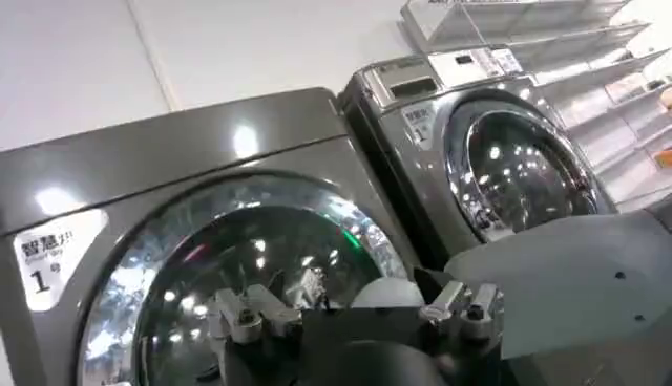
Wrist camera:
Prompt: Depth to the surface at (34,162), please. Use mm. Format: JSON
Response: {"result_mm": 534}

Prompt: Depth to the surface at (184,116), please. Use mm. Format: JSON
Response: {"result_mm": 658}

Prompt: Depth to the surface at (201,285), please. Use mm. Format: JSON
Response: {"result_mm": 566}

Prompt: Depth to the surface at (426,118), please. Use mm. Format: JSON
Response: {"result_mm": 881}

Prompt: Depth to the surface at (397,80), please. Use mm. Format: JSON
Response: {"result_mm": 889}

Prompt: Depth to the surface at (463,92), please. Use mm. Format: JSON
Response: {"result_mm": 965}

